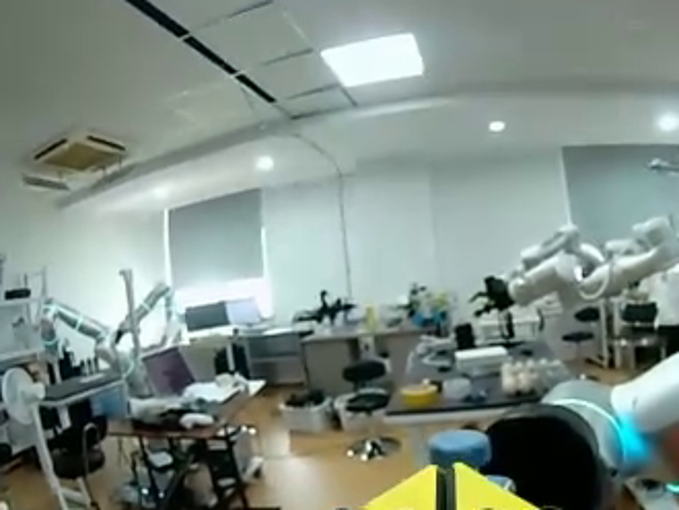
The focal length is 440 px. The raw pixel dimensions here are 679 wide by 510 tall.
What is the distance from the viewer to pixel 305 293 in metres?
5.313

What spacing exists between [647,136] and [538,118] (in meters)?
1.665

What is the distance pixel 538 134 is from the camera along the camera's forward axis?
411.3 cm

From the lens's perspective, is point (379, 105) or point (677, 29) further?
point (379, 105)

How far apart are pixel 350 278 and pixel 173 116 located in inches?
110.85

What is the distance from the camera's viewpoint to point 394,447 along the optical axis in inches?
111.29

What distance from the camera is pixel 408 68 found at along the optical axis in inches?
111.22

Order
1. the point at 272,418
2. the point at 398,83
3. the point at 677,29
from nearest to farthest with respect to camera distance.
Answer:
the point at 677,29
the point at 398,83
the point at 272,418

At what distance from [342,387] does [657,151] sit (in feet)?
14.823

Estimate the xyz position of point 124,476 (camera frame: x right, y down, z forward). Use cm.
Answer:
(-162.5, 145.8, 255.6)

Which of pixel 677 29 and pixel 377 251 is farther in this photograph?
pixel 377 251

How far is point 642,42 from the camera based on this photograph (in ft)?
7.172

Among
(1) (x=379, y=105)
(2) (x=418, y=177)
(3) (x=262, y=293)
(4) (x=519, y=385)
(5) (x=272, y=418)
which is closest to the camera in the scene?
(4) (x=519, y=385)

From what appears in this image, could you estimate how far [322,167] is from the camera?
196.80 inches

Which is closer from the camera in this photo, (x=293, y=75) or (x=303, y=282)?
(x=293, y=75)

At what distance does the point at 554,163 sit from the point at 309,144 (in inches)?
108.92

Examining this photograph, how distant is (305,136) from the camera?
12.753ft

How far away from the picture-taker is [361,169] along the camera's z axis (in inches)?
204.09

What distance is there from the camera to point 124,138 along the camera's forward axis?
338.3 centimetres

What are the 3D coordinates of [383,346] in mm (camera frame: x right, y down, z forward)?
(384, 811, 3808)

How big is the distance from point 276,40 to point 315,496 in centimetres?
264.7

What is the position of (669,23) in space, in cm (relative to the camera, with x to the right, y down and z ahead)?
(191.4, -156.7, 187.6)

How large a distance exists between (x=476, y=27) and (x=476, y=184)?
2642 mm
